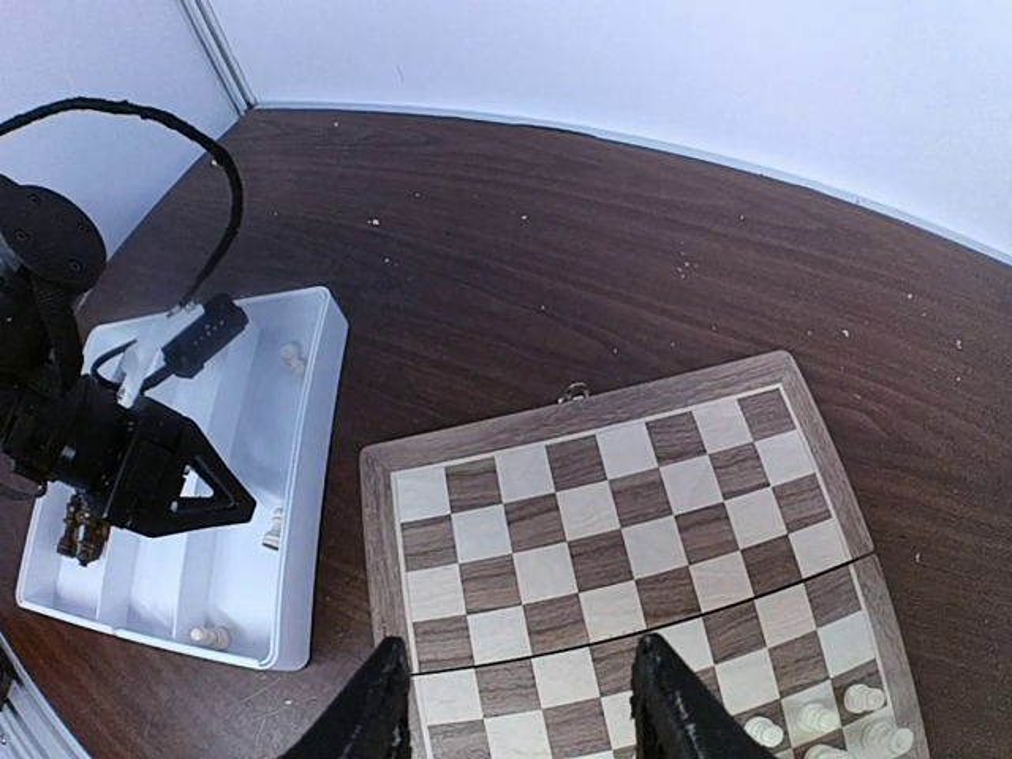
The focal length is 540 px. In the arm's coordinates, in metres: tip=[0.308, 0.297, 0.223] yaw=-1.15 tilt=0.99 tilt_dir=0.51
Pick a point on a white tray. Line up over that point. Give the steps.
White tray: at (149, 592)
Going straight down, the gripper lands at: (570, 672)
Error right in the image ≈ -0.304 m
Error up in the image ≈ 0.032 m
Image right, in the arm's axes = (cos(yaw), sin(yaw)) = (cos(-1.15), sin(-1.15)) = (0.408, -0.913)
Image up, in the arm's axes = (-sin(yaw), cos(yaw)) = (0.913, 0.408)
Move = error right × image right + error up × image up = -0.304 × (0.408, -0.913) + 0.032 × (0.913, 0.408) = (-0.095, 0.291) m
Goal = tip + move = (0.308, 0.297) + (-0.095, 0.291) = (0.213, 0.588) m
Distance to move = √((-0.095)² + 0.291²) = 0.306 m
Lined up already (within 0.02 m)? 0.306 ≥ 0.02, so no
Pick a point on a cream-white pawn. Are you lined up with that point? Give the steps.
Cream-white pawn: at (816, 718)
Going straight down, the gripper lands at: (570, 672)
Error right in the image ≈ 0.130 m
Error up in the image ≈ -0.044 m
Image right, in the arm's axes = (cos(yaw), sin(yaw)) = (cos(-1.15), sin(-1.15)) = (0.408, -0.913)
Image up, in the arm's axes = (-sin(yaw), cos(yaw)) = (0.913, 0.408)
Move = error right × image right + error up × image up = 0.130 × (0.408, -0.913) + (-0.044) × (0.913, 0.408) = (0.013, -0.137) m
Goal = tip + move = (0.308, 0.297) + (0.013, -0.137) = (0.321, 0.160) m
Distance to move = √(0.013² + (-0.137)²) = 0.138 m
Lined up (within 0.02 m)? 0.138 ≥ 0.02, so no
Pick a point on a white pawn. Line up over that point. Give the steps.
White pawn: at (862, 699)
Going straight down, the gripper lands at: (570, 672)
Error right in the image ≈ 0.152 m
Error up in the image ≈ -0.038 m
Image right, in the arm's axes = (cos(yaw), sin(yaw)) = (cos(-1.15), sin(-1.15)) = (0.408, -0.913)
Image up, in the arm's axes = (-sin(yaw), cos(yaw)) = (0.913, 0.408)
Move = error right × image right + error up × image up = 0.152 × (0.408, -0.913) + (-0.038) × (0.913, 0.408) = (0.027, -0.154) m
Goal = tip + move = (0.308, 0.297) + (0.027, -0.154) = (0.335, 0.143) m
Distance to move = √(0.027² + (-0.154)²) = 0.156 m
Lined up already (within 0.02 m)? 0.156 ≥ 0.02, so no
